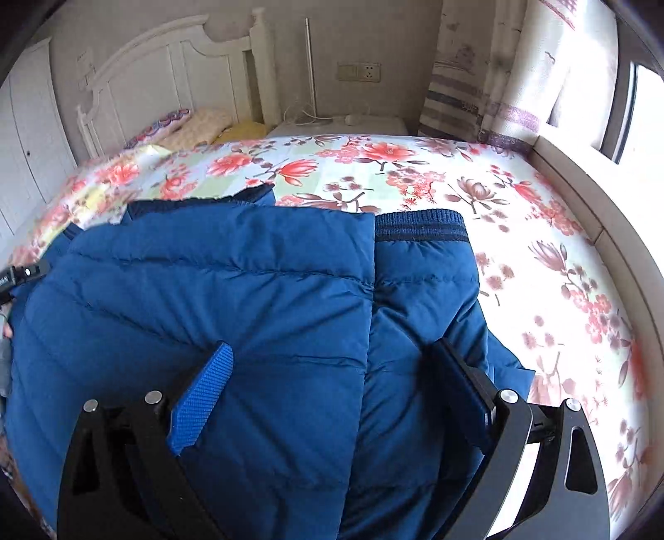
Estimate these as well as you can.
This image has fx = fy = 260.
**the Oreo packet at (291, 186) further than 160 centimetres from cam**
No Oreo packet in view, so I can't say.

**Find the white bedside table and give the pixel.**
(340, 125)

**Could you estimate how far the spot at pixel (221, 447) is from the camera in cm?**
7.8 centimetres

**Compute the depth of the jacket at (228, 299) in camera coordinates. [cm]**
11.5 centimetres

